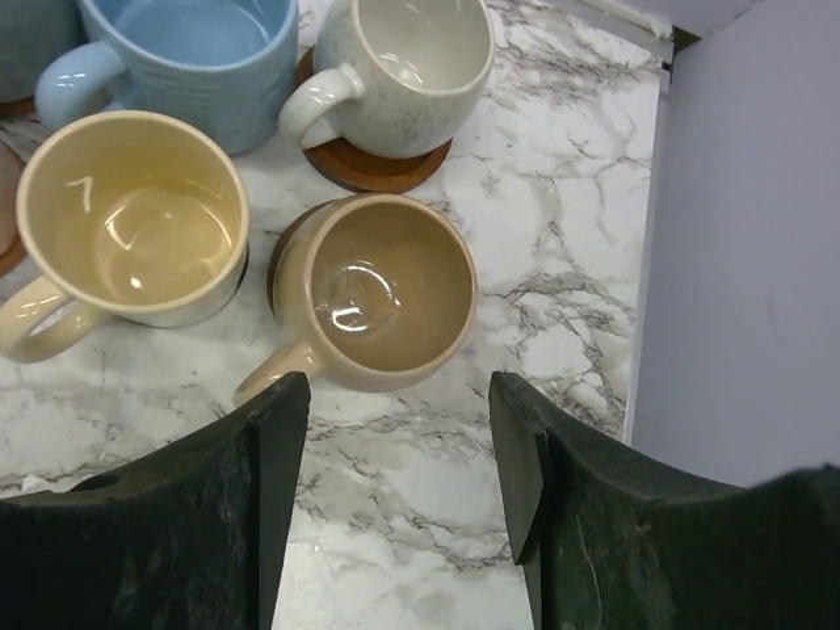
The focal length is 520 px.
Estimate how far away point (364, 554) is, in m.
0.32
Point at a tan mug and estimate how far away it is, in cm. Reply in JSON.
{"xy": [133, 202], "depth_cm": 25.9}
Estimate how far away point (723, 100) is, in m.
0.43
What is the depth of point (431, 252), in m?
0.27
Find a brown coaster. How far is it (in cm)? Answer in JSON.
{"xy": [345, 164], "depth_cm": 32.3}
